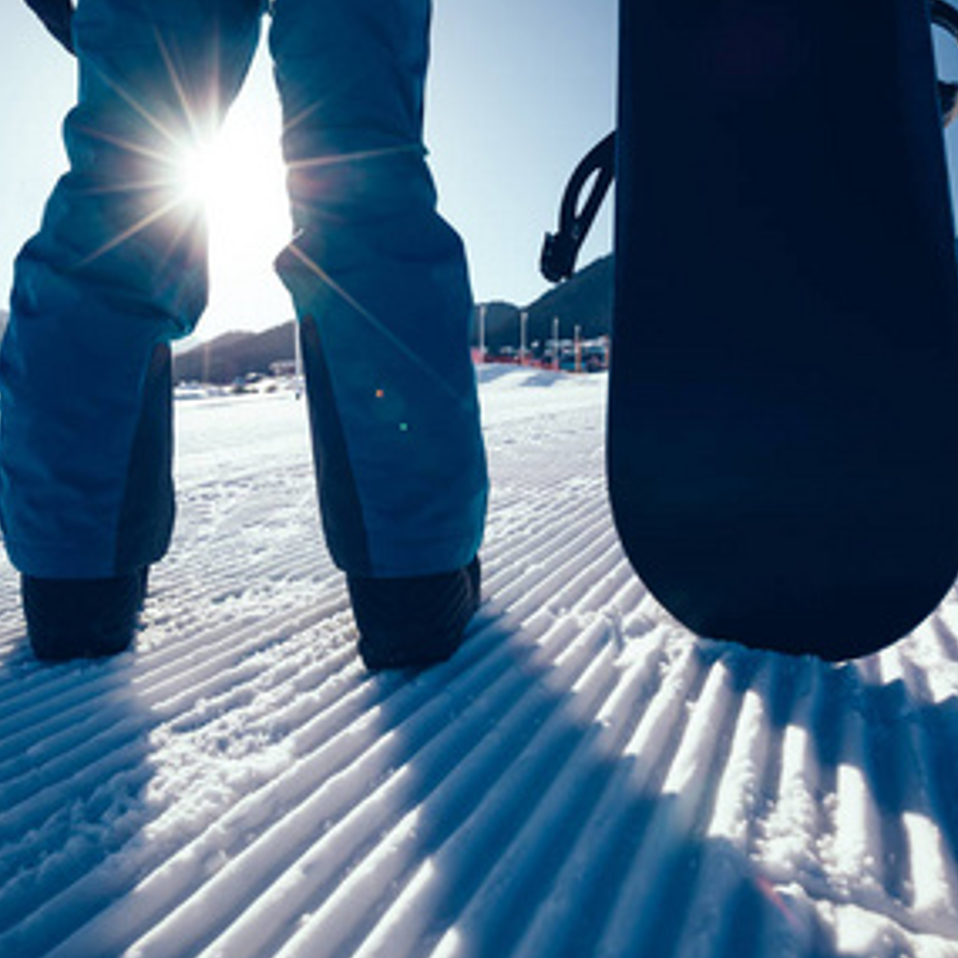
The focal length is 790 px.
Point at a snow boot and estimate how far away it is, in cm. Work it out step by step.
Position in the image: (415, 616)
Edges: (361, 633), (479, 593)
Span in the image = √((479 - 361)² + (633 - 593)²) = 125 px
True span ≈ 11.0 cm
Depth = focal length · true span / span in the image = 790 · 11.0 / 125 = 69.5 cm
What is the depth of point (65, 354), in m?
0.70
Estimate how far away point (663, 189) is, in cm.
69.4
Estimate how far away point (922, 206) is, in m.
0.68
